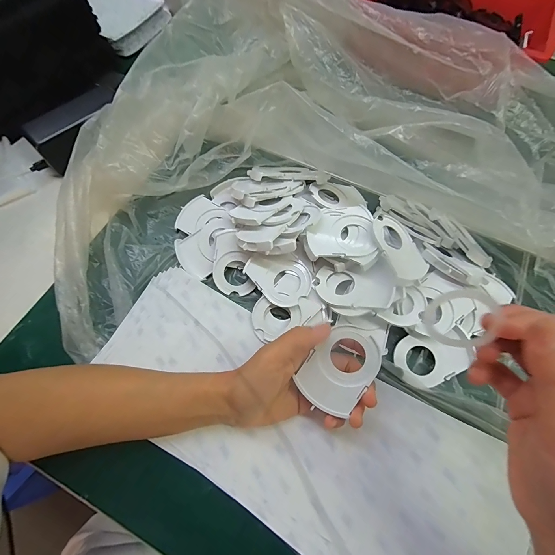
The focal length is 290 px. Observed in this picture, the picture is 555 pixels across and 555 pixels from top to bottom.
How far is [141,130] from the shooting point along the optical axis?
34.2 cm

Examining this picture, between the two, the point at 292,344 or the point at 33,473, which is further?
the point at 33,473

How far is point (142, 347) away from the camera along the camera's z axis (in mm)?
307

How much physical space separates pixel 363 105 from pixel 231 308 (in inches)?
10.76

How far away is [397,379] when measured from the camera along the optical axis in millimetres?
300

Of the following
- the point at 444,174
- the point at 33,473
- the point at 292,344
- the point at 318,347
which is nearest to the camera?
the point at 292,344

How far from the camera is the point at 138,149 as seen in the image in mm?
347

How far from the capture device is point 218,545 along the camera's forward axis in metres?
0.418

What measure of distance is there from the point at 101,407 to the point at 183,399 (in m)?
0.067

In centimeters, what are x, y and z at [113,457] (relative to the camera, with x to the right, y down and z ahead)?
(-23.6, 26.0, 42.1)

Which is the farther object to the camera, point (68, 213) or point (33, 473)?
point (33, 473)

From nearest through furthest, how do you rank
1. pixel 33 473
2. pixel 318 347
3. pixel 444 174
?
1. pixel 318 347
2. pixel 444 174
3. pixel 33 473

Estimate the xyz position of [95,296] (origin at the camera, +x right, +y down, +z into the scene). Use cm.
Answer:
(-20.2, 2.1, 32.3)

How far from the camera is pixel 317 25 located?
350 mm

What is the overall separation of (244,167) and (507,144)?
0.942 feet

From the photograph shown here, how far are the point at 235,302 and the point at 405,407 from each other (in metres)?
0.206

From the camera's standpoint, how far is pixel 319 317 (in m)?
0.312

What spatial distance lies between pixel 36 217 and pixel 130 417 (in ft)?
0.992

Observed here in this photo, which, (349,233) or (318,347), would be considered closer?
(318,347)

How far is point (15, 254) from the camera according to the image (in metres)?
0.372

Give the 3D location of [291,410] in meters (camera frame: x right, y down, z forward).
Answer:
(0.014, 0.125, 0.274)

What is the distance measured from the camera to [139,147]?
34.7 centimetres

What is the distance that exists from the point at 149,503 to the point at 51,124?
1.733 ft
